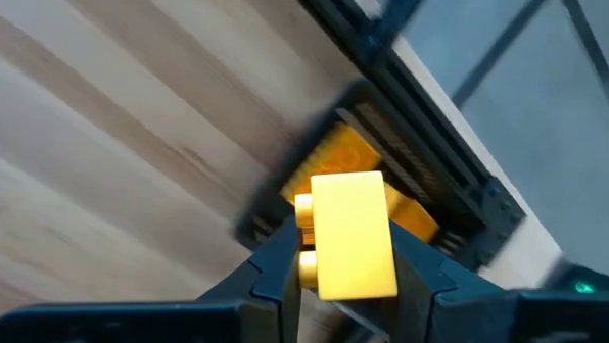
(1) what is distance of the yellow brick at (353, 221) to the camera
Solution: The yellow brick at (353, 221) sits about 8.7 centimeters away.
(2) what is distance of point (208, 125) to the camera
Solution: Point (208, 125) sits about 21.1 centimeters away.
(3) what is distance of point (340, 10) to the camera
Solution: Point (340, 10) sits about 20.6 centimeters away.
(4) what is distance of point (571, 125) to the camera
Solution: Point (571, 125) sits about 175.4 centimeters away.
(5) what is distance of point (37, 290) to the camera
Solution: Point (37, 290) sits about 19.2 centimeters away.
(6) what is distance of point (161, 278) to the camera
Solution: Point (161, 278) sits about 21.8 centimeters away.
